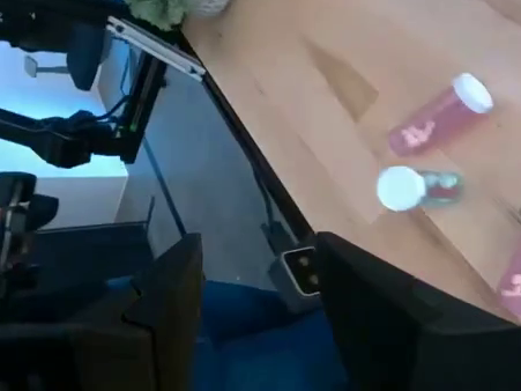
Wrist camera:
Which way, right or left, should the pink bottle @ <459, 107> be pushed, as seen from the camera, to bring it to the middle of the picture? Left.
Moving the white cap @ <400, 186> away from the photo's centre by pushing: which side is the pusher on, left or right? Left.
